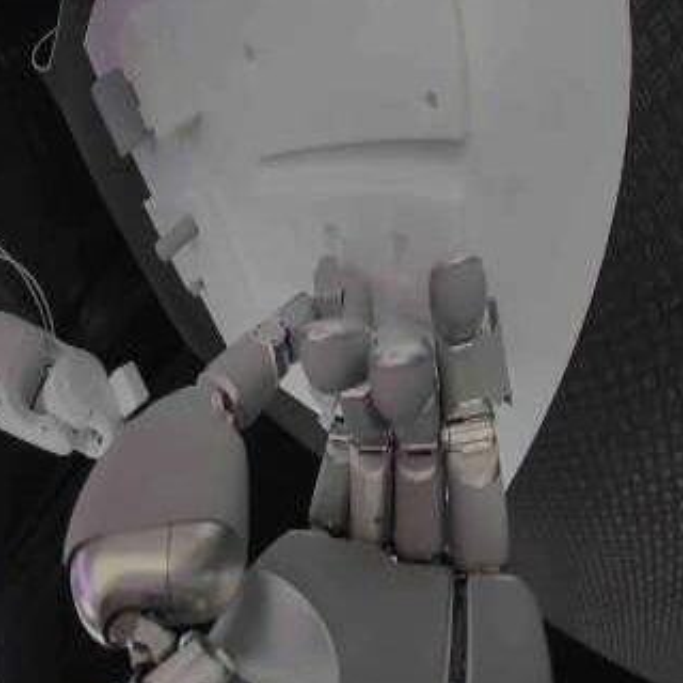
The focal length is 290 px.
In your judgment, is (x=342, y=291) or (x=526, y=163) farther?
(x=342, y=291)

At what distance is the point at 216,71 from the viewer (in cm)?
12.3

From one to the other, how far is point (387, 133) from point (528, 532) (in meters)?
0.248

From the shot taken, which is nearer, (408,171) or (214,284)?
(408,171)

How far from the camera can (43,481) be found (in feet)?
2.892

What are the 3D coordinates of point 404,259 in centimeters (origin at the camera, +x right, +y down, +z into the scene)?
(2.8, -2.9, 12.6)

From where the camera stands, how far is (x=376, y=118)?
0.095 metres

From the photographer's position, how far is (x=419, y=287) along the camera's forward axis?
0.130 metres

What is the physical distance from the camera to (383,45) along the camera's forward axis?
7.8 centimetres

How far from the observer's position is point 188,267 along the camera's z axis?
28.6 cm

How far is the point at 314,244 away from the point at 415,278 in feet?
0.192

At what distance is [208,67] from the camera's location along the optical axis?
4.85 inches

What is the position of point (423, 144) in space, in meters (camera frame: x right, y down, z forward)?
(0.031, -0.057, 0.098)

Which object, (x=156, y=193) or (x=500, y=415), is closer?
(x=500, y=415)

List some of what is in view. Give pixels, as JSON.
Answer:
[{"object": "board", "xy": [423, 28]}]

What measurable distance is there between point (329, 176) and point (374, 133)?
37mm

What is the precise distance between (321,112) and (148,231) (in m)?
0.384

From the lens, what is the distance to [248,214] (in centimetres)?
18.4
